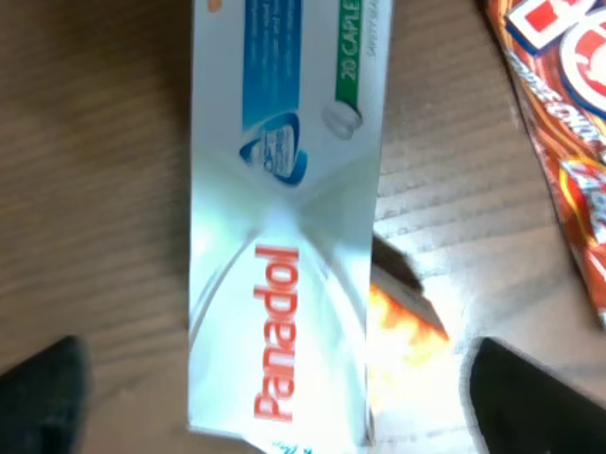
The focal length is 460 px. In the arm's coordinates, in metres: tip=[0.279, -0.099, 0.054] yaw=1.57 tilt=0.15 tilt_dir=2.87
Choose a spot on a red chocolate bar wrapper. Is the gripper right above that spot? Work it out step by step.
Red chocolate bar wrapper: at (579, 23)
Spot straight below the gripper: (266, 232)
Error right in the picture ≈ 0.080 m
Error up in the picture ≈ 0.068 m
Picture right, in the arm's axes = (cos(yaw), sin(yaw)) = (cos(1.57), sin(1.57)) = (0.001, 1.000)
Picture up, in the arm's axes = (-sin(yaw), cos(yaw)) = (-1.000, 0.001)
Move = error right · picture right + error up · picture up = 0.080 · (0.001, 1.000) + 0.068 · (-1.000, 0.001) = (-0.068, 0.080) m
Target = tip + move = (0.279, -0.099) + (-0.068, 0.080) = (0.211, -0.019) m
Length of the move = √((-0.068)² + 0.080²) = 0.105 m
Lined up (within 0.02 m)? 0.105 ≥ 0.02, so no
